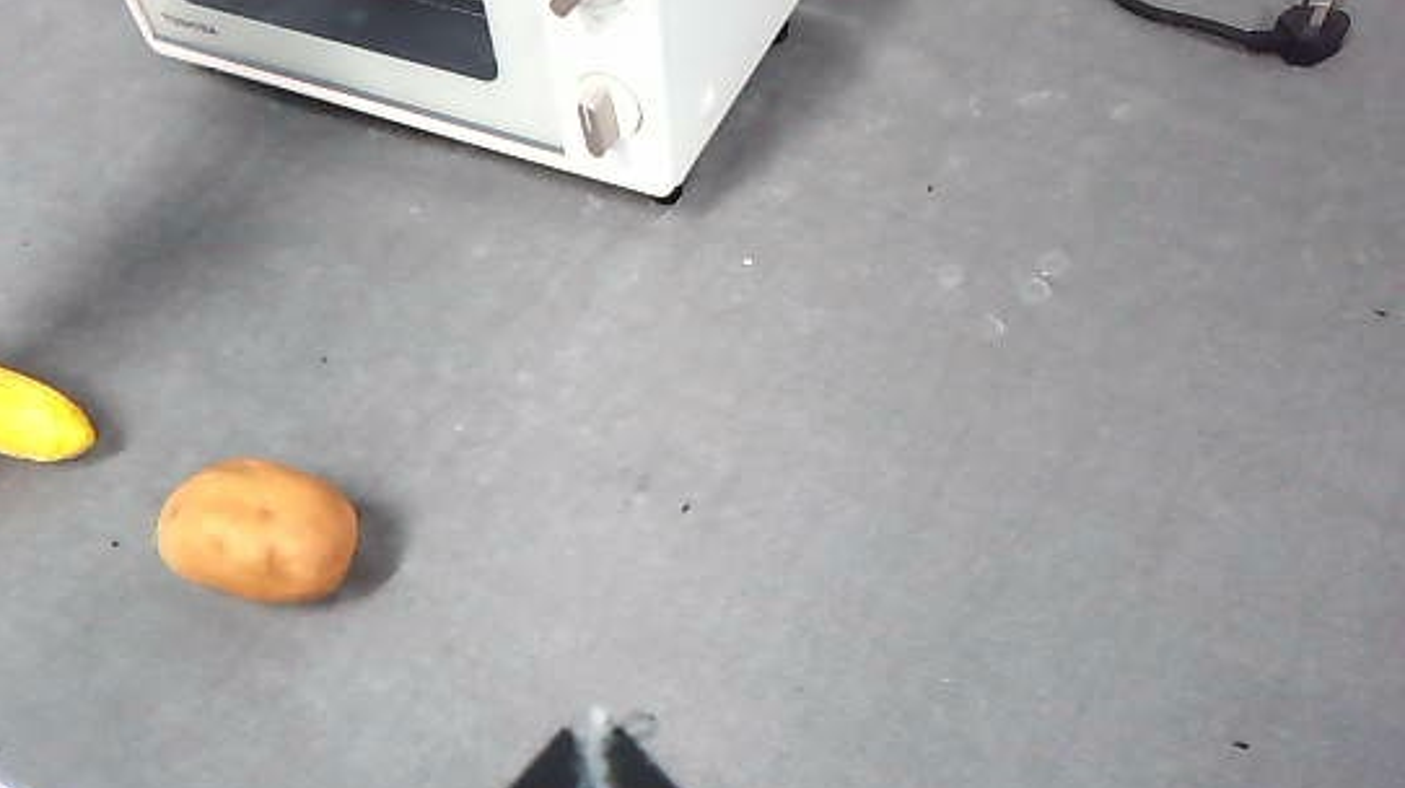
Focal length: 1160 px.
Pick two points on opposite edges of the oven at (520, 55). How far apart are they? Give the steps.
True size ≈ 36.8 cm
Opposite edges: (162, 55), (766, 55)
Size in pixels = 766 − 162 = 604 px
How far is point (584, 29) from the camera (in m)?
0.538
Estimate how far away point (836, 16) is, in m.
0.712
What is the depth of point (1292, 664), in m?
0.479
